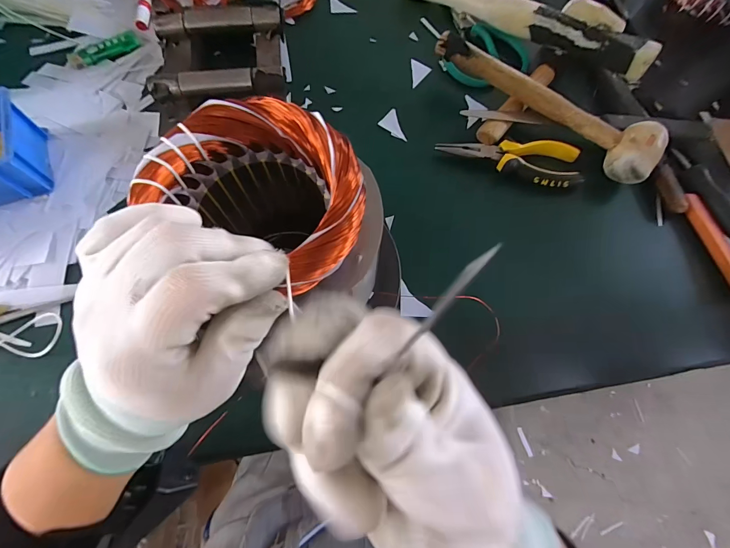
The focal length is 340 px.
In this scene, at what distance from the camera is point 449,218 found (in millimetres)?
363

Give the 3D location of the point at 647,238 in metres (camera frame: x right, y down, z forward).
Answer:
(0.302, -0.038, 0.359)

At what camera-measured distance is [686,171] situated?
0.38 m

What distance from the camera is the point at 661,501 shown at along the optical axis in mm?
984

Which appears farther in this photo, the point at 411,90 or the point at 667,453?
the point at 667,453

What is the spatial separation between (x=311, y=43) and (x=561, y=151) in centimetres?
34.3

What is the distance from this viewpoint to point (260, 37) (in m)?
0.39

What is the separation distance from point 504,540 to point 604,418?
1.22 m

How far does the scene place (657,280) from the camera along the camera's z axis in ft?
1.11

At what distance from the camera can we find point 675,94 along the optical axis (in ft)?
1.69

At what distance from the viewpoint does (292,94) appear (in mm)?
408

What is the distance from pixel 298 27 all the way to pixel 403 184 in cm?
27.9

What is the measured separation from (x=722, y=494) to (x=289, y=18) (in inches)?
64.38

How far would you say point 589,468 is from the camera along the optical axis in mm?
1004

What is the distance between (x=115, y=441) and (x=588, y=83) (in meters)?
0.60

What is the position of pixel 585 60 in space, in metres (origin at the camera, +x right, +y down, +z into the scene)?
(0.283, -0.274, 0.430)

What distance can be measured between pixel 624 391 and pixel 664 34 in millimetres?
1012

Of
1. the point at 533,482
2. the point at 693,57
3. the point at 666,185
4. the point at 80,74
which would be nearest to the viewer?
the point at 666,185

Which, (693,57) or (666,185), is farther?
(693,57)

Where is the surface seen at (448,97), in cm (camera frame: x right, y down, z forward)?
(10.2, -21.8, 41.2)

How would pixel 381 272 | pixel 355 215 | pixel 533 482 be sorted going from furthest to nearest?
pixel 533 482, pixel 381 272, pixel 355 215

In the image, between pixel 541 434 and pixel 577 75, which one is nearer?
pixel 577 75

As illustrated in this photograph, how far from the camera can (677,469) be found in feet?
3.47
